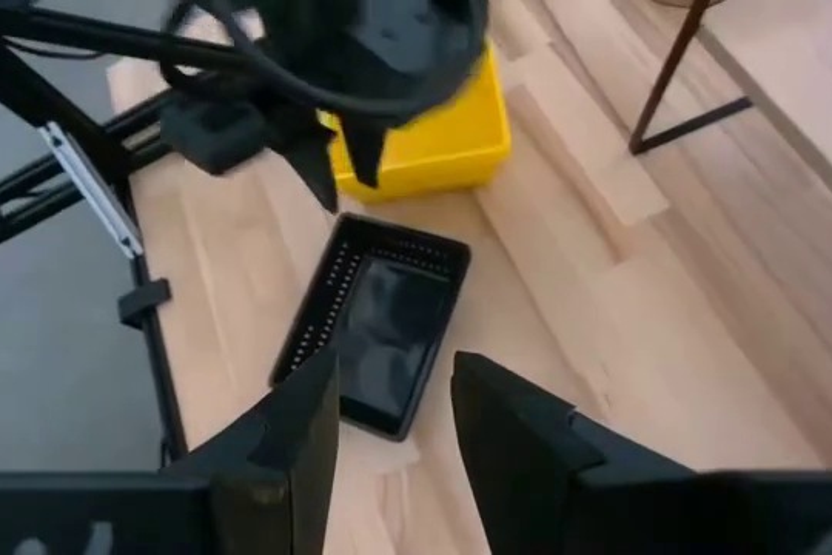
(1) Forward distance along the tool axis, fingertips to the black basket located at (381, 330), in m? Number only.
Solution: 0.304
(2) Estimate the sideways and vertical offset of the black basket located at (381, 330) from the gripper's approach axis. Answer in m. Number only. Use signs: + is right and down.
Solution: 0.013, 0.141
